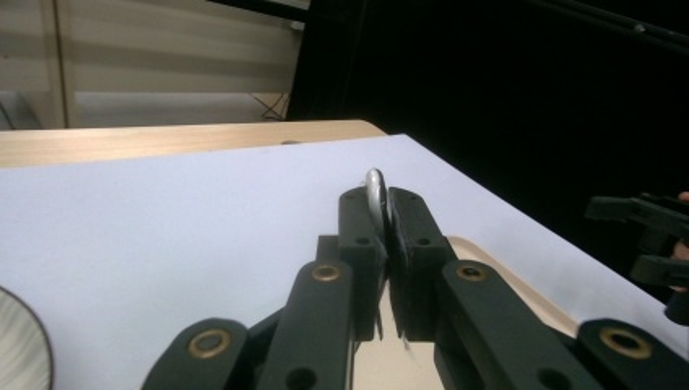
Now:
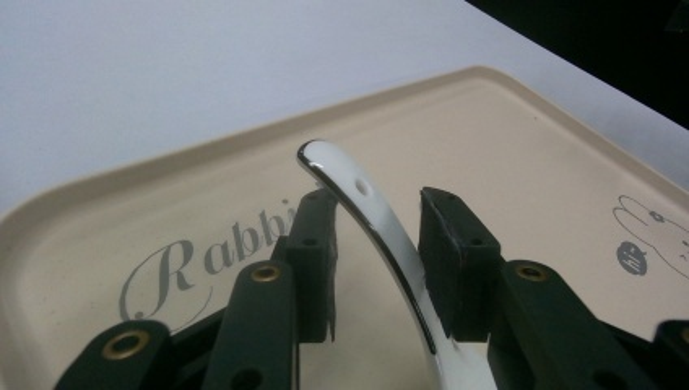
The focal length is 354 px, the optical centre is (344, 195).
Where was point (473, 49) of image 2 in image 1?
[446, 212]
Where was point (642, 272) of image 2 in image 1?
out of view
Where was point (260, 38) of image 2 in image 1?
[278, 221]
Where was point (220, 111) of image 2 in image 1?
[247, 298]
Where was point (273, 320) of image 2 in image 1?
on the gripper
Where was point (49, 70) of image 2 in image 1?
[129, 269]
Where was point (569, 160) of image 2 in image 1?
hidden
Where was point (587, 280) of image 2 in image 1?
out of view
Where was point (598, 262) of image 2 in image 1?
out of view
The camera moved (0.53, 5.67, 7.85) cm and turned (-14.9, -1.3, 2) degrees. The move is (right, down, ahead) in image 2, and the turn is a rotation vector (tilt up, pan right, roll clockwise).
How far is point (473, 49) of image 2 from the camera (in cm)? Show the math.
In image 1: (446, 212)
Lens distortion: small
With the camera's turn undone = (446, 212) rotated by (14.9, 1.3, -2) degrees = (456, 115)
Shift in y = 115 - 49 = 66 px
Pixels from centre = 115 - 195 = -80 px
Depth = (focal length * move down - pixels from centre * move ahead) / shift = (354 * 5.67 - (-80) * 7.85) / 66 = (2007.18 - (-628)) / 66 = 2635.18 / 66 = 39.9 cm
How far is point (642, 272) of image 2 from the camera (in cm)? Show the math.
In image 1: out of view, so can't triangulate
Estimated depth: about 21.2 cm
